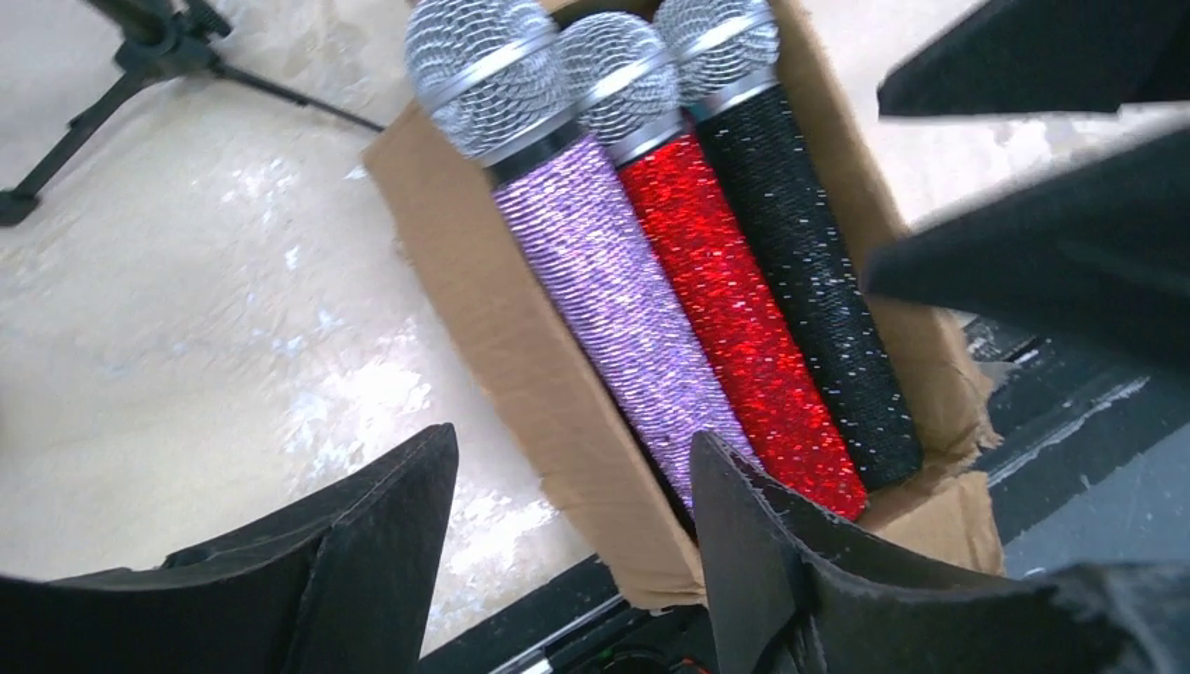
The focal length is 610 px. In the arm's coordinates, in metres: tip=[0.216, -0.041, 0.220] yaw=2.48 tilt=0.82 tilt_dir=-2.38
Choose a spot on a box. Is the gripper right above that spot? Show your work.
Box: pixel (514, 343)
Going straight down, the gripper lands at: (544, 393)
Offset right in the image ≈ -0.013 m
Offset up in the image ≈ 0.019 m
Image right, in the arm's axes = (cos(yaw), sin(yaw)) = (cos(2.48), sin(2.48)) = (-0.789, 0.614)
Image up, in the arm's axes = (-sin(yaw), cos(yaw)) = (-0.614, -0.789)
Move = offset right × image right + offset up × image up = -0.013 × (-0.789, 0.614) + 0.019 × (-0.614, -0.789) = (-0.001, -0.023) m
Target = tip + move = (0.216, -0.041) + (-0.001, -0.023) = (0.215, -0.064) m
Length of the move = √((-0.001)² + (-0.023)²) = 0.023 m
Lined up (within 0.02 m)? 0.023 ≥ 0.02, so no
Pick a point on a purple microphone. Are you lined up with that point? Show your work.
Purple microphone: pixel (482, 48)
Going straight down, the gripper lands at: (544, 393)
Offset right in the image ≈ -0.024 m
Offset up in the image ≈ 0.108 m
Image right, in the arm's axes = (cos(yaw), sin(yaw)) = (cos(2.48), sin(2.48)) = (-0.789, 0.614)
Image up, in the arm's axes = (-sin(yaw), cos(yaw)) = (-0.614, -0.789)
Move = offset right × image right + offset up × image up = -0.024 × (-0.789, 0.614) + 0.108 × (-0.614, -0.789) = (-0.047, -0.100) m
Target = tip + move = (0.216, -0.041) + (-0.047, -0.100) = (0.169, -0.141) m
Length of the move = √((-0.047)² + (-0.100)²) = 0.110 m
Lined up (within 0.02 m)? 0.110 ≥ 0.02, so no
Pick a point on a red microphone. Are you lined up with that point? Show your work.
Red microphone: pixel (622, 70)
Going straight down, the gripper lands at: (544, 393)
Offset right in the image ≈ 0.023 m
Offset up in the image ≈ 0.115 m
Image right, in the arm's axes = (cos(yaw), sin(yaw)) = (cos(2.48), sin(2.48)) = (-0.789, 0.614)
Image up, in the arm's axes = (-sin(yaw), cos(yaw)) = (-0.614, -0.789)
Move = offset right × image right + offset up × image up = 0.023 × (-0.789, 0.614) + 0.115 × (-0.614, -0.789) = (-0.089, -0.077) m
Target = tip + move = (0.216, -0.041) + (-0.089, -0.077) = (0.127, -0.118) m
Length of the move = √((-0.089)² + (-0.077)²) = 0.118 m
Lined up (within 0.02 m)? 0.118 ≥ 0.02, so no
